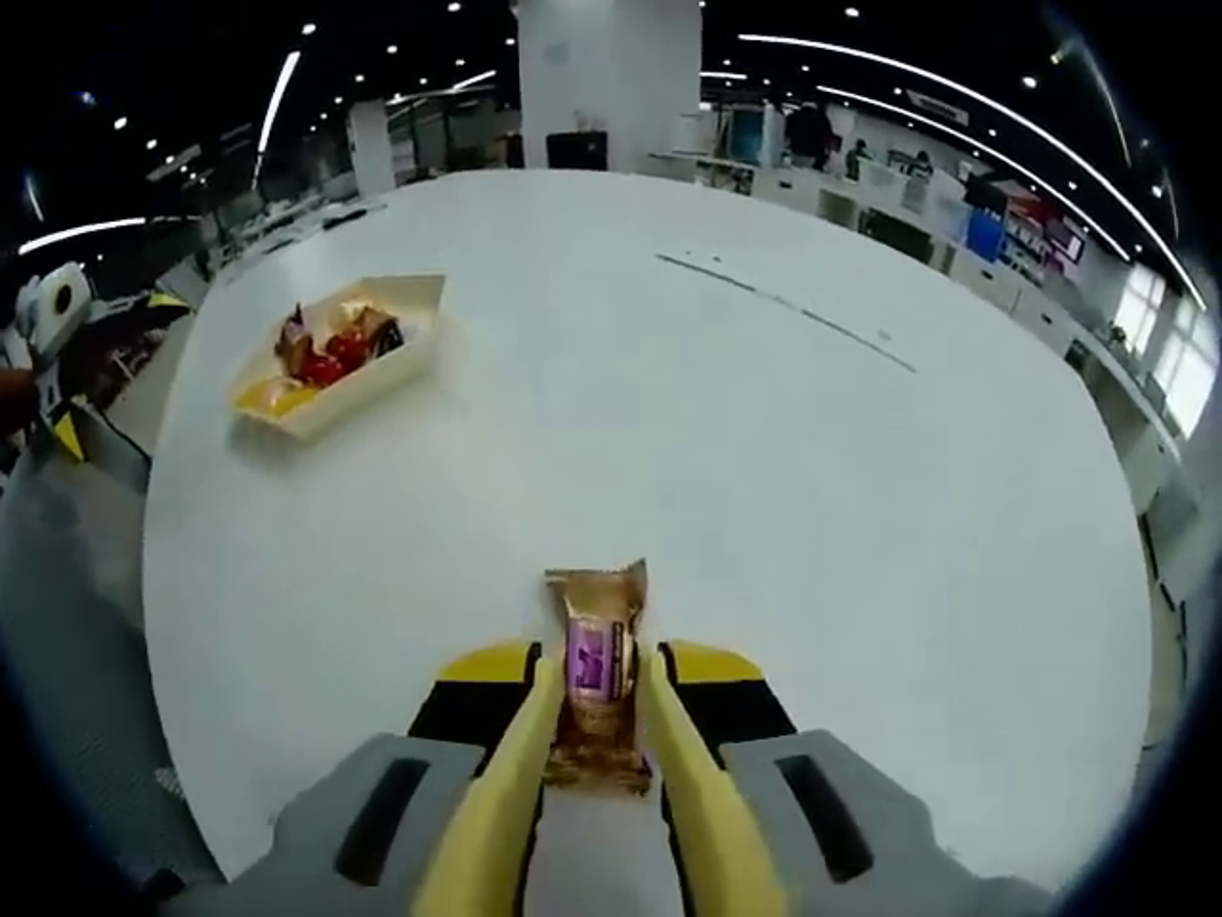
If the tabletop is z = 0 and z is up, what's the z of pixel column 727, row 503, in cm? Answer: About 0.0 centimeters.
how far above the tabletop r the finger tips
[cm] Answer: About 1.7 centimeters.
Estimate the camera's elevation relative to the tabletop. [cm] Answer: About 14.9 centimeters.
